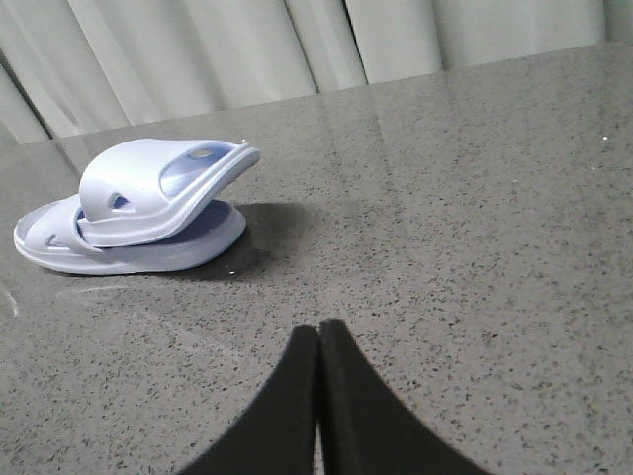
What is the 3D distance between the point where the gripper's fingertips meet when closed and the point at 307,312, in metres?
0.187

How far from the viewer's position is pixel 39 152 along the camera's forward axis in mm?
904

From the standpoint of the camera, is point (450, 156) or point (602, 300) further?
point (450, 156)

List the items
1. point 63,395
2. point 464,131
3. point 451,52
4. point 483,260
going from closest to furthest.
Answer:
point 483,260 → point 63,395 → point 464,131 → point 451,52

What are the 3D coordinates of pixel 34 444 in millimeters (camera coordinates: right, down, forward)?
(-167, 127, 284)

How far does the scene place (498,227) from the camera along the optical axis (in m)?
0.311

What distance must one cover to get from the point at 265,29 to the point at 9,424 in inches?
20.51

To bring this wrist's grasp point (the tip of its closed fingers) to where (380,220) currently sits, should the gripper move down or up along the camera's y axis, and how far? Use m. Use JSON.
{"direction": "up", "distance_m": 0.037}

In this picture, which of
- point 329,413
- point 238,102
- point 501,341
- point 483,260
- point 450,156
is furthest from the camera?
point 238,102

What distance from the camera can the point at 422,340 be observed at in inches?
10.03

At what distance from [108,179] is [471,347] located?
0.266 m

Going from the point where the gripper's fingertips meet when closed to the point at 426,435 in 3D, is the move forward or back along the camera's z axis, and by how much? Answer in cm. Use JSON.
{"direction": "back", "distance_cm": 4.8}

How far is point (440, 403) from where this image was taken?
22.2 centimetres

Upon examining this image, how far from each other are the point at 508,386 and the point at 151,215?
0.238m

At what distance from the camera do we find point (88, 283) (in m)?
0.424

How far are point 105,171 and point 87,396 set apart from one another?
6.02 inches

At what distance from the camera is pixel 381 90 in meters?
0.591

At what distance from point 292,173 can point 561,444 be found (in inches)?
13.39

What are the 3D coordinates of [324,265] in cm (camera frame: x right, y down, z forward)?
(0.3, 2.7, 33.6)

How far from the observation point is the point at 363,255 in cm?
33.1

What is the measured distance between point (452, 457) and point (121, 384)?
0.286 meters

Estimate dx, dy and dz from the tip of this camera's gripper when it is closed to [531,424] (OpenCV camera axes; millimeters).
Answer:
(87, 49, 84)

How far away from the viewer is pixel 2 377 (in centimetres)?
34.9

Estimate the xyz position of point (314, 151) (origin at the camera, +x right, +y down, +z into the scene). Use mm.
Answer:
(-7, -79, 504)

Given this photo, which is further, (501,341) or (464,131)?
(464,131)

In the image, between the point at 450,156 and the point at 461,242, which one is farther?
the point at 450,156

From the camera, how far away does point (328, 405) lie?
0.282ft
